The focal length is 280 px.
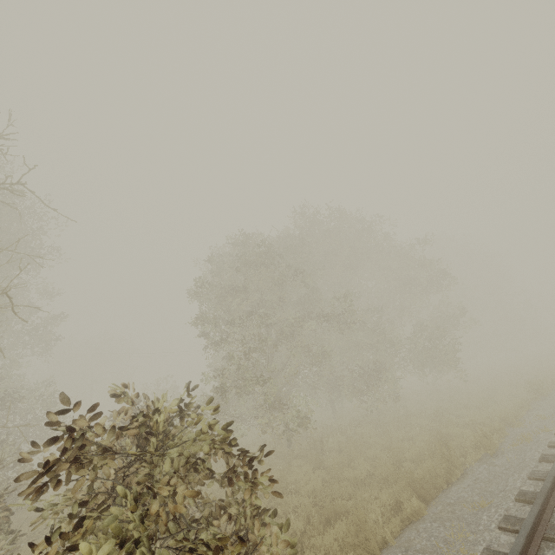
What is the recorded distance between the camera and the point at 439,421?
12.5 m

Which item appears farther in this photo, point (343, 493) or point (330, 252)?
point (330, 252)

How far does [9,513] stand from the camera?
6.35 m

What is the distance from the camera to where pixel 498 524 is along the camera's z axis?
4.38m

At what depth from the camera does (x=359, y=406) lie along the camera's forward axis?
15.7 meters

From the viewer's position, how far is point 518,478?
18.4ft

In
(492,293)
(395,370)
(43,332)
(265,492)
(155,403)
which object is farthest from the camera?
(492,293)

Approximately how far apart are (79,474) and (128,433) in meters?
0.64

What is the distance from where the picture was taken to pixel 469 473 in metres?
6.76

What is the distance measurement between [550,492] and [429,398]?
15.0 m

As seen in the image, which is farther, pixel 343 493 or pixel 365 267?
pixel 365 267

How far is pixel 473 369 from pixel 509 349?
10.3 m

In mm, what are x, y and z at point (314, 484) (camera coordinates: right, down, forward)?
(1015, 5698, 7645)

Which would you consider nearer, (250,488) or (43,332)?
(250,488)

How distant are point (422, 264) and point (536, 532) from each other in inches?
675

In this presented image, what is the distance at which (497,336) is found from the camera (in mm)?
34062

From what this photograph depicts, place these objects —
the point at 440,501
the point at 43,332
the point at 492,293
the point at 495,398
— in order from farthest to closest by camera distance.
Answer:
the point at 492,293, the point at 43,332, the point at 495,398, the point at 440,501

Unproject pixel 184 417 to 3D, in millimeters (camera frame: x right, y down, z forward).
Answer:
(-1577, 2370, 4695)

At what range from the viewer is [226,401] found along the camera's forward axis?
1093cm

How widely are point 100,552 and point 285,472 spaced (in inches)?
339

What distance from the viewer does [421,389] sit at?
73.1 feet
